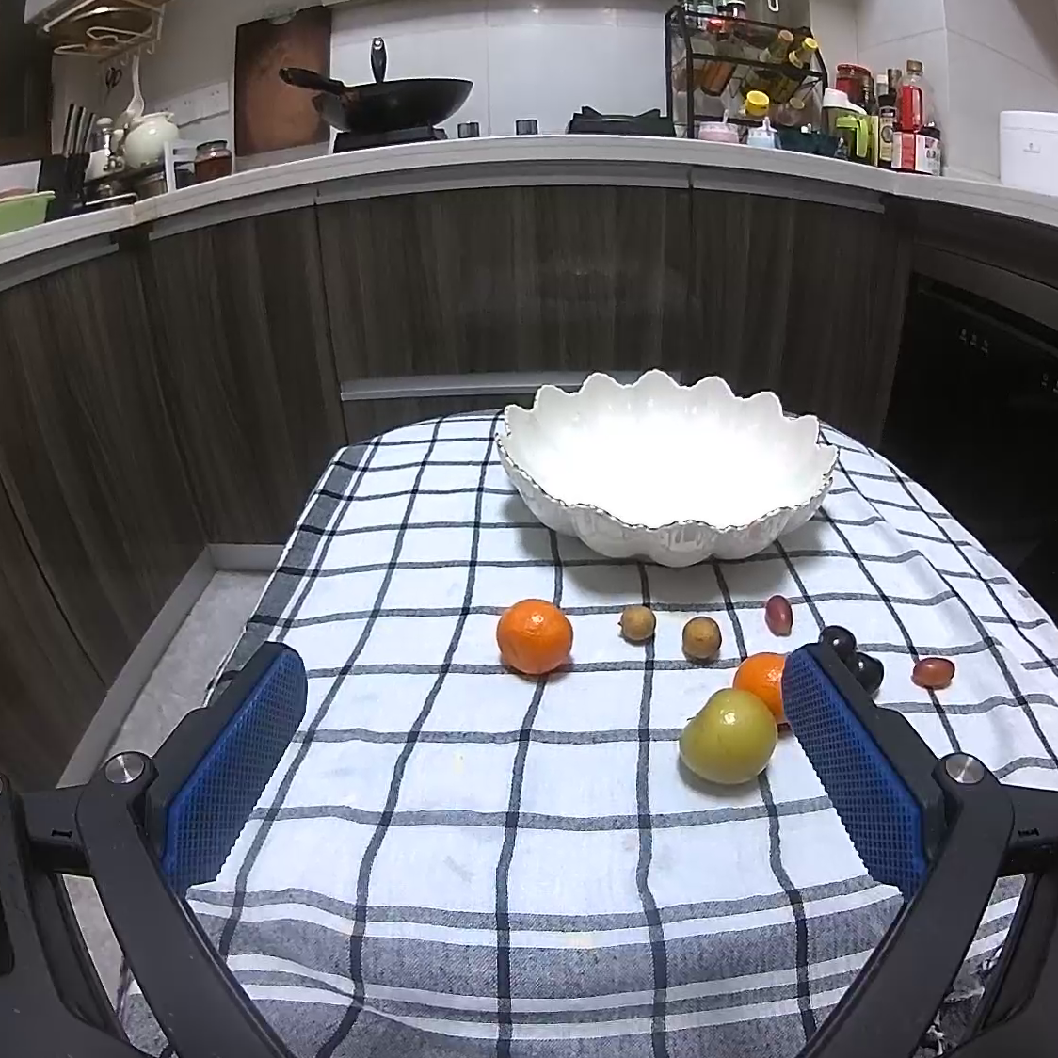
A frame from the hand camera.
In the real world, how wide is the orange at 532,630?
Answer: 4.2 cm
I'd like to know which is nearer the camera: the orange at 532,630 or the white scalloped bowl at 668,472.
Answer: The orange
